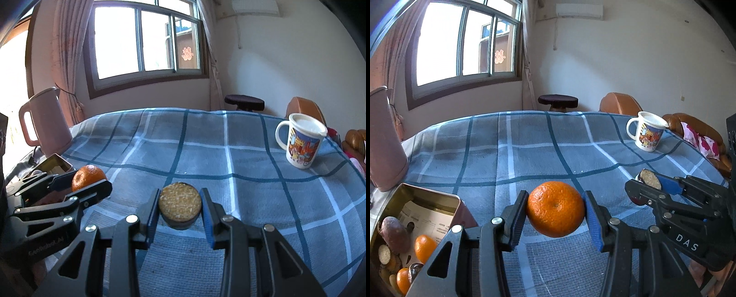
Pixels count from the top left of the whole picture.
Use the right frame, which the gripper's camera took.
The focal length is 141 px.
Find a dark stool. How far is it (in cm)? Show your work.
Location: (557, 102)
Endpoints: (537, 101), (577, 105)
Size in pixels = sqrt((577 - 537)**2 + (105 - 101)**2) = 40 px
True size ~ 58.8 cm
Depth = focal length * true size / size in pixels = 141 * 58.8 / 40 = 207.3 cm
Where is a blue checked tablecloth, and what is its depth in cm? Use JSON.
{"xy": [529, 148], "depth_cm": 29.8}
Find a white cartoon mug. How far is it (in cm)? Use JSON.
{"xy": [648, 131], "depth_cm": 31.6}
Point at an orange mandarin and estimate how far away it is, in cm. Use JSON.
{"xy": [555, 209], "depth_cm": 9.3}
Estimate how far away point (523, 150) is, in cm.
28.9
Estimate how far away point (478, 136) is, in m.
0.29
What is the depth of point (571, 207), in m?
0.10
